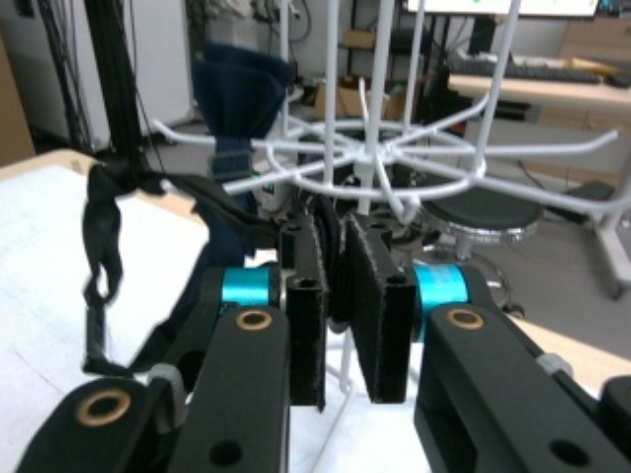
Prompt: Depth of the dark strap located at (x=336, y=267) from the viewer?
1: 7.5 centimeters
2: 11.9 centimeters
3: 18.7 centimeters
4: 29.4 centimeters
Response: 2

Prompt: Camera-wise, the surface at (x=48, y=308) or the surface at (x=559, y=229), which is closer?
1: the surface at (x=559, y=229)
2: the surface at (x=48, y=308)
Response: 2

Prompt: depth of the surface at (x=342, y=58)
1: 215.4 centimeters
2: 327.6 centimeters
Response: 2

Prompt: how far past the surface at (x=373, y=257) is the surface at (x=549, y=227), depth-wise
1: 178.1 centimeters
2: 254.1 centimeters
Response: 1

